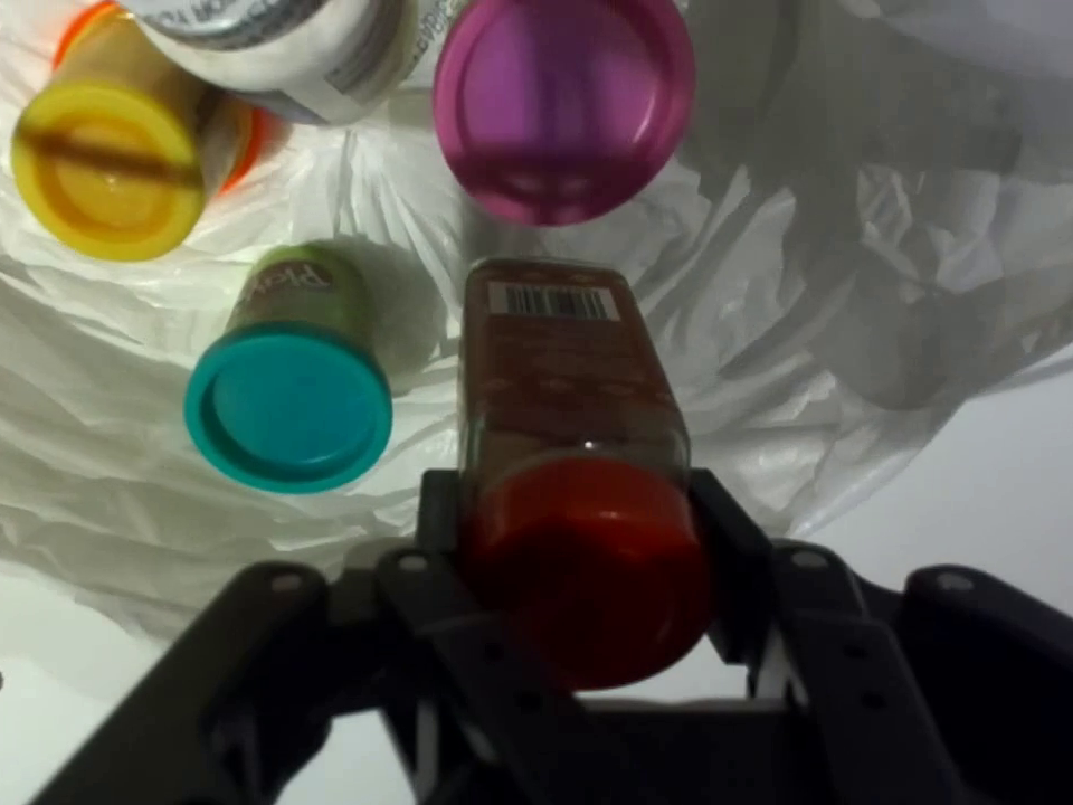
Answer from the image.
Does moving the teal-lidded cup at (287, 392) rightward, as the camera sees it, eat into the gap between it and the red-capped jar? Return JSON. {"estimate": "yes"}
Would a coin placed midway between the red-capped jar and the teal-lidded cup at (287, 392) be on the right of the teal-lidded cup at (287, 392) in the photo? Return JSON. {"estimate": "yes"}
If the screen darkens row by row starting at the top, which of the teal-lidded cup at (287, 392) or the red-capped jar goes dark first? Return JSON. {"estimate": "the teal-lidded cup"}
